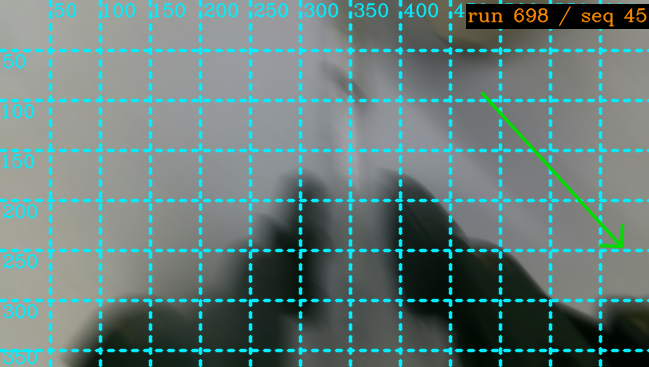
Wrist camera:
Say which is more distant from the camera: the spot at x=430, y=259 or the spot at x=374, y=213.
spot at x=374, y=213
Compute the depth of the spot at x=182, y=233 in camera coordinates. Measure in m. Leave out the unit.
0.118
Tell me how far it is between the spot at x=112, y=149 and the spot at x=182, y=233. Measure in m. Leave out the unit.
0.046
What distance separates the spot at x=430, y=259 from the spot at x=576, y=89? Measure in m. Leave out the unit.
0.101
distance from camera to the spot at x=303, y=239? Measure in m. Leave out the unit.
0.072
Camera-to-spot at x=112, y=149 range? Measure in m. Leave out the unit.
0.128
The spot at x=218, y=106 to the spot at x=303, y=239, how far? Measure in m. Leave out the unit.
0.080
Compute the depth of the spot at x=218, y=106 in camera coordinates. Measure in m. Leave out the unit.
0.130
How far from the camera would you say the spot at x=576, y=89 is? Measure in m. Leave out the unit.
0.122
